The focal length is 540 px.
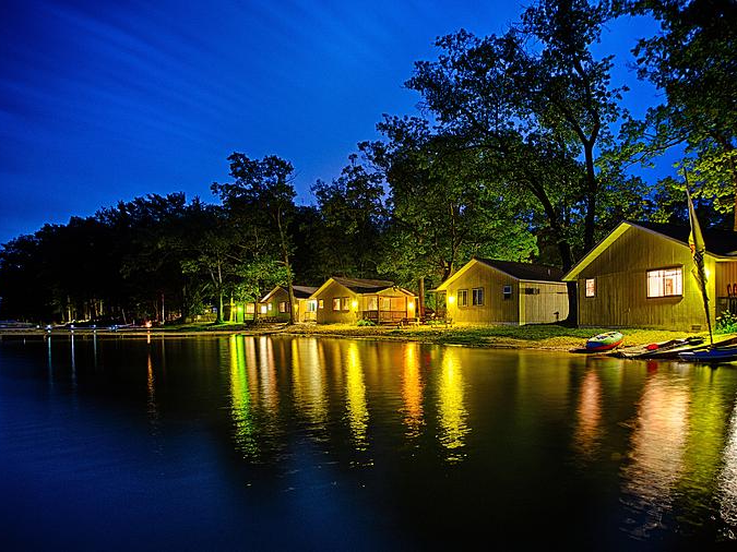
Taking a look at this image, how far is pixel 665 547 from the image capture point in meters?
3.91

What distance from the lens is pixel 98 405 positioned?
11.5m

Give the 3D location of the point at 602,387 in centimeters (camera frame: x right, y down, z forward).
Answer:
(535, 257, 1209)

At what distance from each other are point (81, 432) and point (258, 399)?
3.43 meters

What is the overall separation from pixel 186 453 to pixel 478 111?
2943 cm

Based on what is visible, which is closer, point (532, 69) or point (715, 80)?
point (715, 80)

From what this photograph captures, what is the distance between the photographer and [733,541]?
13.0ft

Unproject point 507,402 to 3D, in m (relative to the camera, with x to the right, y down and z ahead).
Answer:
(2.71, 2.46, 10.44)

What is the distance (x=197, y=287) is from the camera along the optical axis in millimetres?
76610

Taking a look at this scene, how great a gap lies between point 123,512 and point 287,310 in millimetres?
65487

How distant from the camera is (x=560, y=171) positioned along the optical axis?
30.3m

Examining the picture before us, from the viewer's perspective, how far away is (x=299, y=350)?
2674 cm

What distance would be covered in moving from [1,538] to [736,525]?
19.8ft

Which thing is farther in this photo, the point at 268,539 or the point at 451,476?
the point at 451,476

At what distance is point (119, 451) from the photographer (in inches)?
296

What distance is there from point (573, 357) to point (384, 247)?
3405 centimetres

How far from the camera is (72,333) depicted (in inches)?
2292

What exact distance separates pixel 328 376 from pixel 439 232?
1368 inches

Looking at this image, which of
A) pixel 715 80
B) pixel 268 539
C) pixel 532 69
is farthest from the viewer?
pixel 532 69

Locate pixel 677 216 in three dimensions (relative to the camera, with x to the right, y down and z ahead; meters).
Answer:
(40.12, -7.73, 67.76)

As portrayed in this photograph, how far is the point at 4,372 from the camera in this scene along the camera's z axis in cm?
1895

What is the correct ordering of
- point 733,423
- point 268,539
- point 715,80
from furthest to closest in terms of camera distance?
1. point 715,80
2. point 733,423
3. point 268,539
